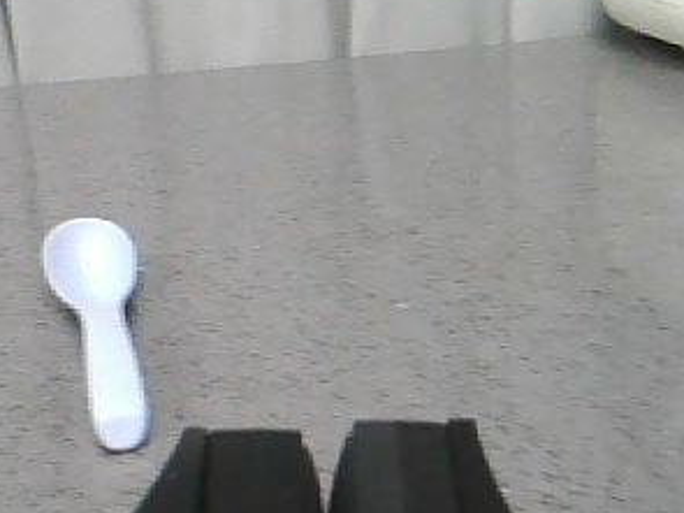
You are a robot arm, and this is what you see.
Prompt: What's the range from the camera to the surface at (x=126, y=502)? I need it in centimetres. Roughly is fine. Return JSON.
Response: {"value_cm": 34}

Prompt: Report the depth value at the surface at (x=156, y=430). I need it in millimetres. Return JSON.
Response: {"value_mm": 375}

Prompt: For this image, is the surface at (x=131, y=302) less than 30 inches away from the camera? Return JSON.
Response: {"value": true}

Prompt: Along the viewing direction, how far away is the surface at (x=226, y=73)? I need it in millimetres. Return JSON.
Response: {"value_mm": 800}

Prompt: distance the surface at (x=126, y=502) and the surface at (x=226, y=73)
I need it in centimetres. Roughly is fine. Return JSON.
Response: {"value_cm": 50}

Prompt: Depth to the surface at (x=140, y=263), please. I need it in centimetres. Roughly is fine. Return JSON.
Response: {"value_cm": 50}

